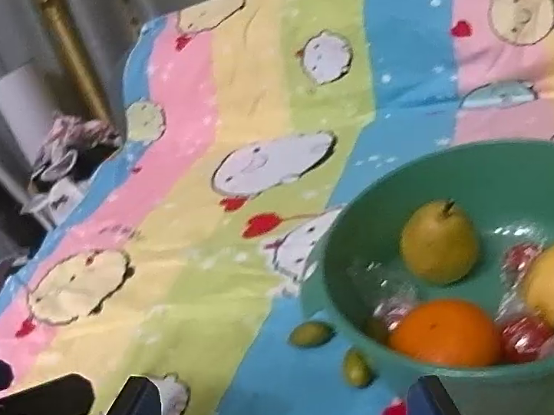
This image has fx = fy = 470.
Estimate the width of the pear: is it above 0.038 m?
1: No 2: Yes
2
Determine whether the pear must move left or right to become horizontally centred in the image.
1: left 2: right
1
